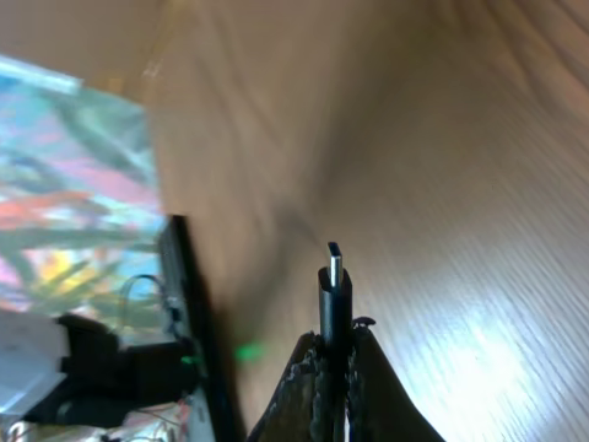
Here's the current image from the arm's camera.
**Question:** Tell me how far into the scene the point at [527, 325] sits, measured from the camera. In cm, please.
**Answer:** 20.1

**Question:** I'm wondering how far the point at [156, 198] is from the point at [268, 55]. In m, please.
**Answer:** 0.693

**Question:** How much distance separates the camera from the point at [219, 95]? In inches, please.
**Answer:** 20.4

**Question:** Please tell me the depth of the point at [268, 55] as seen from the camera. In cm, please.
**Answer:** 43.3

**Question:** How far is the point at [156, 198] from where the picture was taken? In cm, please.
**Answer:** 103.7

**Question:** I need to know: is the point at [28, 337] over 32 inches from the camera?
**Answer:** no

